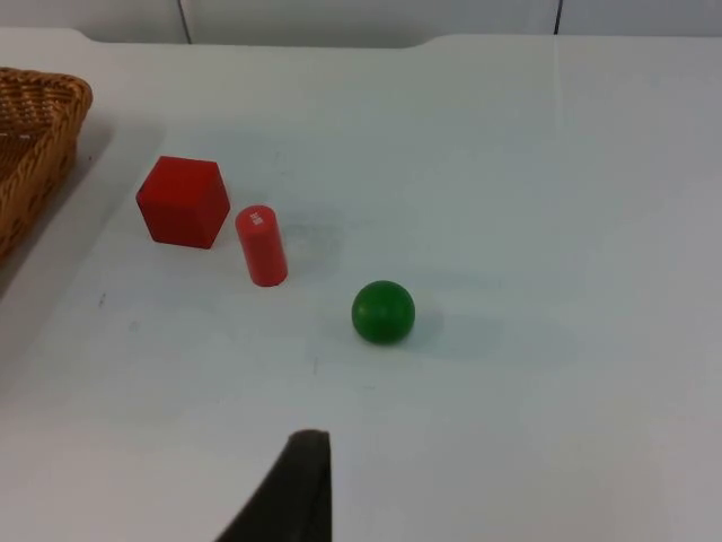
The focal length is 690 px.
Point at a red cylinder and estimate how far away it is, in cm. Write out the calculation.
Pixel: (256, 225)
Endpoints: (244, 250), (281, 241)
Size in pixels = √((281 - 244)² + (250 - 241)²) = 38 px
Real size ≈ 2.7 cm
Depth = focal length × real size / size in pixels = 690 × 2.7 / 38 = 49.0 cm
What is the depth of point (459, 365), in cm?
46.4
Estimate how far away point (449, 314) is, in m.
0.49
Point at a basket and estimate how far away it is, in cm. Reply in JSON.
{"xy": [43, 106], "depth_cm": 60.7}
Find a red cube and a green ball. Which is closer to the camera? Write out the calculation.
Red cube: pixel (182, 198), depth ≈ 51.1 cm
Green ball: pixel (381, 311), depth ≈ 45.3 cm
Comparison: 45.3 < 51.1
Answer: green ball
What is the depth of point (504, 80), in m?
0.68
